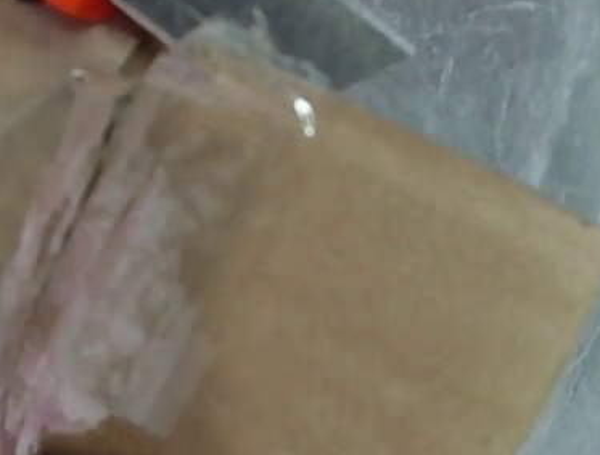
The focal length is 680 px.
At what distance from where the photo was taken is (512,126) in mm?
228

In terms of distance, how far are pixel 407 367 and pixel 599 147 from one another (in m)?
0.174

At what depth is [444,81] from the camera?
0.781ft

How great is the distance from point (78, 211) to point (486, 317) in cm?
5.6

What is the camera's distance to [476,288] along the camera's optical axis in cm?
7.4

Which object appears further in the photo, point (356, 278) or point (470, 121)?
point (470, 121)

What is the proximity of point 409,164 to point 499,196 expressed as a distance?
0.012 metres

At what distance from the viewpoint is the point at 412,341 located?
0.249 ft

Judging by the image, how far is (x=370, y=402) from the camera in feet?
0.249

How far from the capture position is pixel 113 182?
8.9 centimetres

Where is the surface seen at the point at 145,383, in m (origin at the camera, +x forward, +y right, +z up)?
(0.084, -0.019, -0.020)

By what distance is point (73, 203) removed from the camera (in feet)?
0.297

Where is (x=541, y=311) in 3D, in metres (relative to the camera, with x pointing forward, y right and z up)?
(0.072, 0.027, -0.010)

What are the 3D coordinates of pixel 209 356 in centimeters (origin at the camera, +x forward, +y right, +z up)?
(8.2, -1.1, -1.6)

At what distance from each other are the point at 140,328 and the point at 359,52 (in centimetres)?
4.4

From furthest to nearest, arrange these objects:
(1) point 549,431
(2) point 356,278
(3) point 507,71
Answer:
(3) point 507,71 → (1) point 549,431 → (2) point 356,278

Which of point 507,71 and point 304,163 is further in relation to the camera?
point 507,71

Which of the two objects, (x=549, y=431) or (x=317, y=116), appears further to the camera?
(x=549, y=431)

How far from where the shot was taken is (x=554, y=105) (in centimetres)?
22.4

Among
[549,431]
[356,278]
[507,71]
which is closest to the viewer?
[356,278]

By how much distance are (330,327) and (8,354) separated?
48 millimetres

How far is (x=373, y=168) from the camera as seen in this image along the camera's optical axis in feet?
0.262

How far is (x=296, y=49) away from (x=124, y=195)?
0.030 metres
